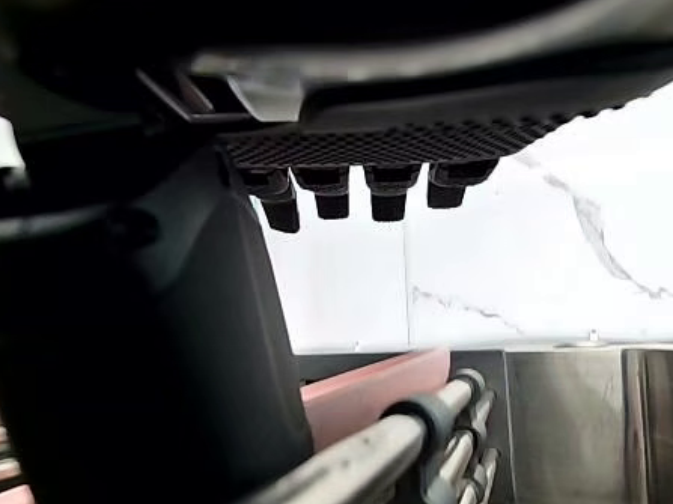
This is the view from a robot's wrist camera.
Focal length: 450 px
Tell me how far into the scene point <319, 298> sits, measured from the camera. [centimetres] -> The camera is 44.5 centimetres from point <319, 298>.
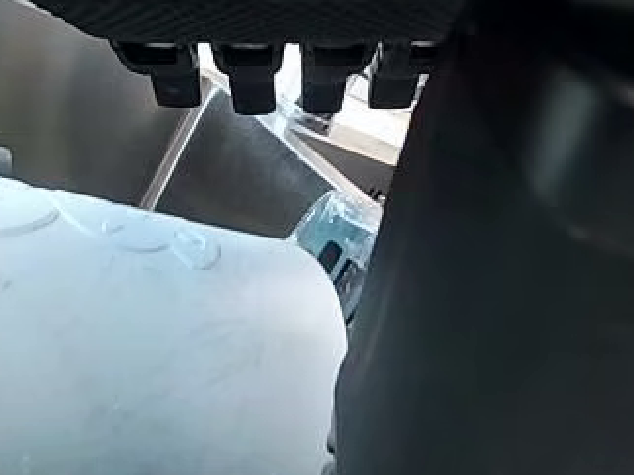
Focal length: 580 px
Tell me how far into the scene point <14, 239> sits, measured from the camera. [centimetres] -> The camera is 8.5 centimetres from point <14, 239>.
